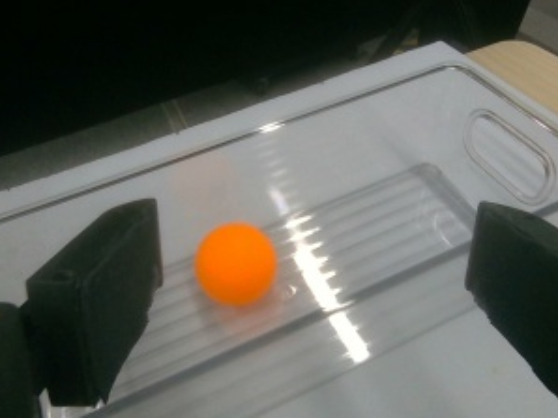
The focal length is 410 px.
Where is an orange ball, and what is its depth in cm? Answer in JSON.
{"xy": [236, 265], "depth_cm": 18.7}
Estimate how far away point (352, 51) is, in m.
1.592
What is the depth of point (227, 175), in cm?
20.3
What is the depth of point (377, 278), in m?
0.214
